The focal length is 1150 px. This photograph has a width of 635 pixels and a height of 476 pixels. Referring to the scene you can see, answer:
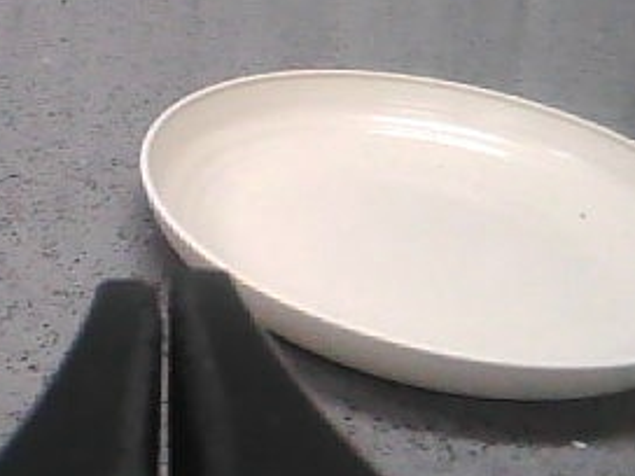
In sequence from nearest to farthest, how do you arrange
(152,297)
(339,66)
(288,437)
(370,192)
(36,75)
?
(288,437) < (152,297) < (370,192) < (36,75) < (339,66)

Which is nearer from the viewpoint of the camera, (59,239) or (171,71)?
(59,239)

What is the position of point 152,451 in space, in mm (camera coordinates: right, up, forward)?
(-12, -16, 88)

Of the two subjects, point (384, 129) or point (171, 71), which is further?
point (171, 71)

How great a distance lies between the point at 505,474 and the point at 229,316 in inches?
8.71

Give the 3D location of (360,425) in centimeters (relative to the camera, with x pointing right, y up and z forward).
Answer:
(1.1, -4.9, 32.1)

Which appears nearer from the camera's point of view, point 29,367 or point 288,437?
point 288,437

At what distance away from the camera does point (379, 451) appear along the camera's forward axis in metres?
0.315

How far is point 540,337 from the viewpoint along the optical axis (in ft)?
1.191

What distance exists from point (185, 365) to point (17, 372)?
23.1 centimetres

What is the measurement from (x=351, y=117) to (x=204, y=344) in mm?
368

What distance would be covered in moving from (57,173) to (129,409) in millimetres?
341

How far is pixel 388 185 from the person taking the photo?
431mm

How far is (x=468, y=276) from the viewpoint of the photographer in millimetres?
386

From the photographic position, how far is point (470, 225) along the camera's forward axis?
41.7cm

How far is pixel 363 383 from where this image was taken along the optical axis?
33.5 cm

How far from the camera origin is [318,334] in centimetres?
31.8

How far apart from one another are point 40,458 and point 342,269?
294 millimetres

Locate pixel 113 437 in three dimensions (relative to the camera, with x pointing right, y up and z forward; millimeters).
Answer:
(-15, -15, 87)

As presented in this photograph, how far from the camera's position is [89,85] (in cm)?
49.7

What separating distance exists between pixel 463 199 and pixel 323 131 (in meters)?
0.060

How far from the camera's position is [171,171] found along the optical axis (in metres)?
0.396

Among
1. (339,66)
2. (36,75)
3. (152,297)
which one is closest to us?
(152,297)
